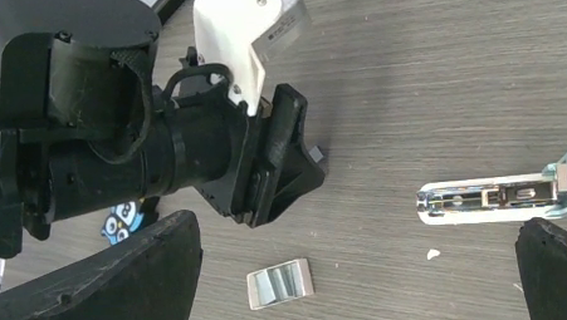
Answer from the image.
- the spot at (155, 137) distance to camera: 31.0 centimetres
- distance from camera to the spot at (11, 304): 9.2 centimetres
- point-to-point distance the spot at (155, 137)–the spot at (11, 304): 22.3 centimetres
